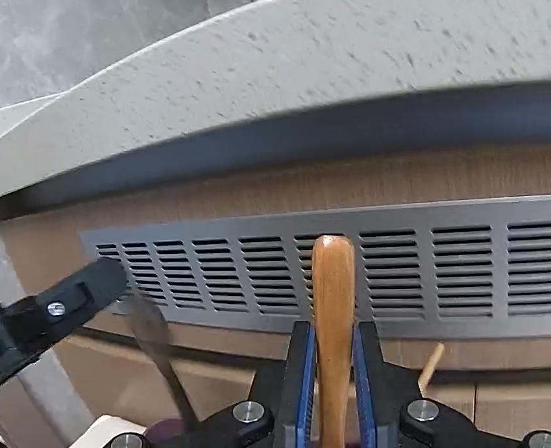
camera range to the metal spoon at x=153, y=334 (m): 0.32
camera range to the wooden spoon at x=330, y=373 (m): 0.11
camera range to the spot at pixel x=415, y=365 (m): 0.22
camera range to the spot at pixel x=535, y=379 (m): 0.20
camera range to the spot at pixel x=371, y=278 (m): 0.21
camera range to the spot at pixel x=489, y=80 (m): 0.13
the spot at pixel x=322, y=125 depth (from camera) (m): 0.19
depth of the spot at pixel x=303, y=76 (m): 0.16
